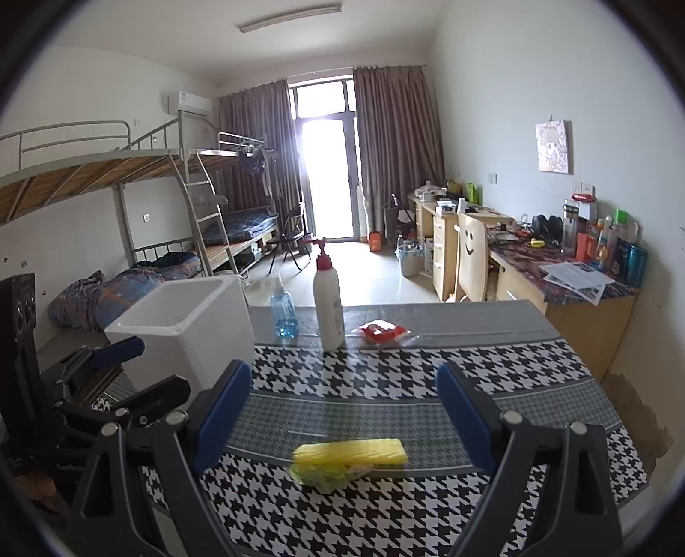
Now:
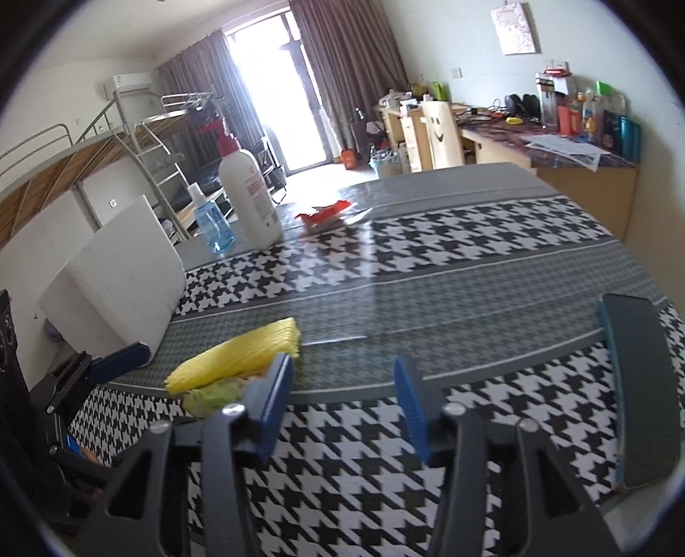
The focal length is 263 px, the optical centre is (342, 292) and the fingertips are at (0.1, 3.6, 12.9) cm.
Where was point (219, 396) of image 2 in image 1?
[332, 471]
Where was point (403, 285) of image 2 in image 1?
[442, 407]
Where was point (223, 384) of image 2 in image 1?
[333, 465]
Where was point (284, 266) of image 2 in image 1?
[351, 373]
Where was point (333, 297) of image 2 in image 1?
[394, 408]
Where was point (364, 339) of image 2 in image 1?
[417, 441]
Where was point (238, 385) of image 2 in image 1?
[345, 466]
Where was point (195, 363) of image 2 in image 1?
[315, 449]
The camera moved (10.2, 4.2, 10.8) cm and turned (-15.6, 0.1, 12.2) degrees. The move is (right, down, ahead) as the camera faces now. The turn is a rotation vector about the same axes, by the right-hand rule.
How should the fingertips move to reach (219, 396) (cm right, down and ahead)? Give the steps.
Same point in image 1: (332, 471)
Lens distortion: too large to triangulate
Depth by eye ≈ 15.1 cm
Right of the camera ≈ -8.2 cm
Down from the camera ≈ 7.0 cm
From the fingertips = (right, down, depth) - fingertips = (-8.2, 7.0, 15.1) - (0.1, 3.6, 12.9) = (-8.3, 3.4, 2.2) cm
Between the fingers? no
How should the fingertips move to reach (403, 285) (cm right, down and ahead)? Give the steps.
Same point in image 1: (442, 407)
Lens distortion: too large to triangulate
Depth by eye ≈ 23.7 cm
Right of the camera = (x - centre x) × depth / focal length = (403 - 342) × 23.7 / 263 = 5.5 cm
Down from the camera = (y - centre y) × depth / focal length = (285 - 292) × 23.7 / 263 = -0.6 cm
From the fingertips = (right, down, depth) - fingertips = (5.5, -0.6, 23.7) - (0.1, 3.6, 12.9) = (5.4, -4.2, 10.8) cm
Between the fingers? no
